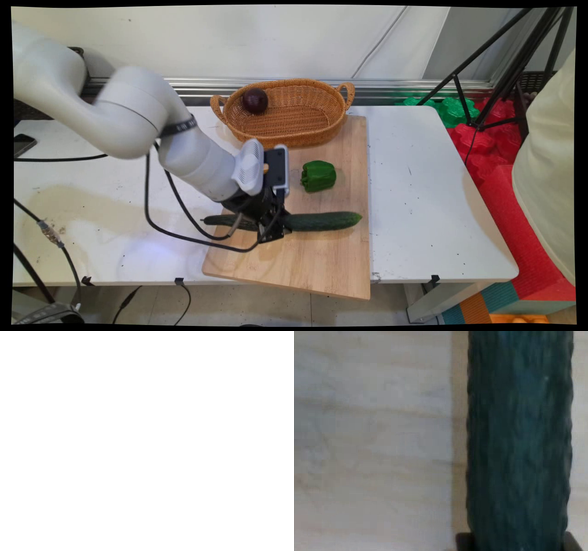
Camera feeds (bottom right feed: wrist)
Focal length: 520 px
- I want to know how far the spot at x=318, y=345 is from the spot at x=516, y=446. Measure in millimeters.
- It comes to 172 millimeters.
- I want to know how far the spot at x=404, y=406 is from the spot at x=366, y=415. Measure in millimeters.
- It comes to 21 millimeters.
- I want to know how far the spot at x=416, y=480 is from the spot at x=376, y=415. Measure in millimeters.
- It comes to 41 millimeters.
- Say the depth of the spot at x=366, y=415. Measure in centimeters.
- It's about 28.0 centimeters away.
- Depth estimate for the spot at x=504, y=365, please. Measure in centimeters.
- Roughly 14.8 centimeters from the viewpoint.
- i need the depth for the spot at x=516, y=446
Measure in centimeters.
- I'd say 14.9 centimeters.
